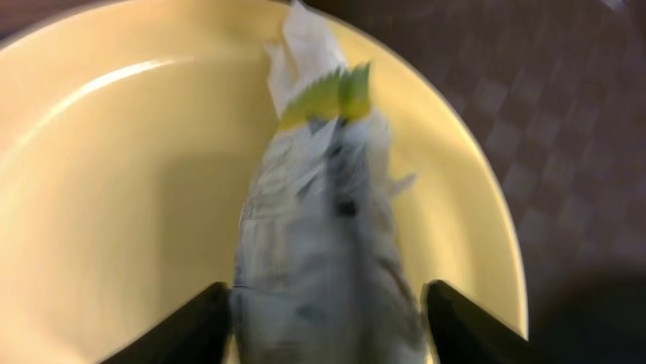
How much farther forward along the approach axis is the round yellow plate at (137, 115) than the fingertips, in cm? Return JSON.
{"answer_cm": 4.0}
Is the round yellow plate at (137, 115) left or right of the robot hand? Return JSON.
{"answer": "left"}
